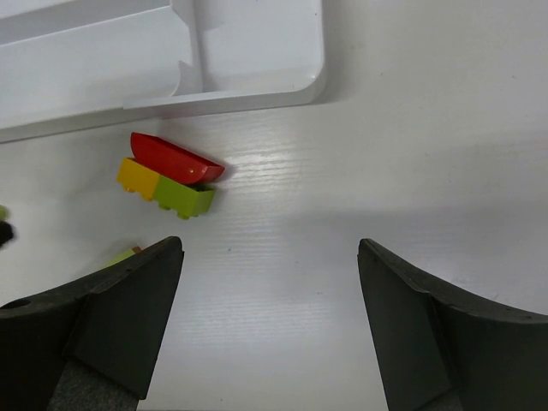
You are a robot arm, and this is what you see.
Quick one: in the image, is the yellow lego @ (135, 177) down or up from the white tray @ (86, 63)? Down.
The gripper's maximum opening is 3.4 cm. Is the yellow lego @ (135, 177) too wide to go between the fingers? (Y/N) N.
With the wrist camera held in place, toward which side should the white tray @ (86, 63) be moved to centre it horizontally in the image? Right.
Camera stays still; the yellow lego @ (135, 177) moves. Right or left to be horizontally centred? Right.
